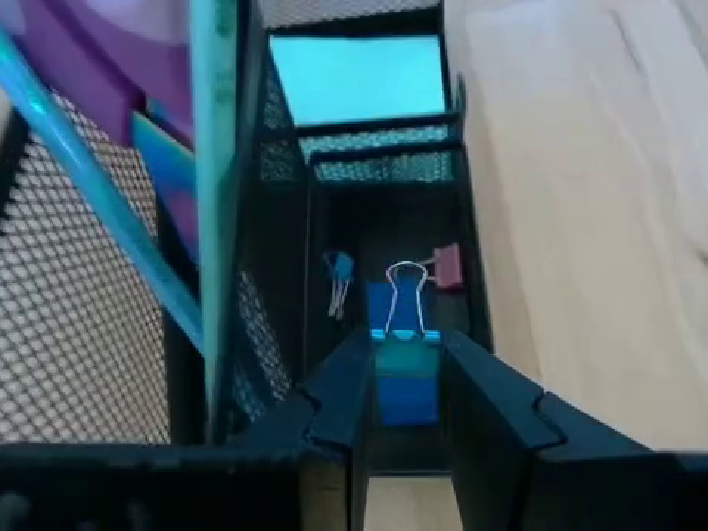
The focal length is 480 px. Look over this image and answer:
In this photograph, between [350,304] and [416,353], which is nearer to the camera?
[416,353]

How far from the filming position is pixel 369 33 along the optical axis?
0.22 metres

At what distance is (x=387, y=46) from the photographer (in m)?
0.21

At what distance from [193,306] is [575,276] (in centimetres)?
13.3

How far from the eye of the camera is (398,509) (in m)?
0.15

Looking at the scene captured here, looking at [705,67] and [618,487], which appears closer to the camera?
[618,487]

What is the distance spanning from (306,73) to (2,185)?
142 mm

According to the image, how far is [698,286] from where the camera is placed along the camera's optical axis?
16.6 cm

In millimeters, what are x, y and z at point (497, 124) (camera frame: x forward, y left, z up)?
(207, -62, 61)

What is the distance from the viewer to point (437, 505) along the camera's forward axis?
0.15 meters

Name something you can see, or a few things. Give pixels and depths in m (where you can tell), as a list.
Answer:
- small blue clip (338,272): 0.172 m
- pink clip (446,266): 0.174 m
- blue binder clip (406,375)
- teal pen (217,176): 0.092 m

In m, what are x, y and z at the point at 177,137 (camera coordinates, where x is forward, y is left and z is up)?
(0.104, 0.039, 0.028)

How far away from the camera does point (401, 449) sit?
5.96 inches

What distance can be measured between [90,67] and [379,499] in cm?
14.3

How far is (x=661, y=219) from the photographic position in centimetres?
17.8

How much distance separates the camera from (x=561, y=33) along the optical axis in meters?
0.22

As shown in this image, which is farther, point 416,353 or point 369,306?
point 369,306

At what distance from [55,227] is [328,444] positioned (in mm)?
84
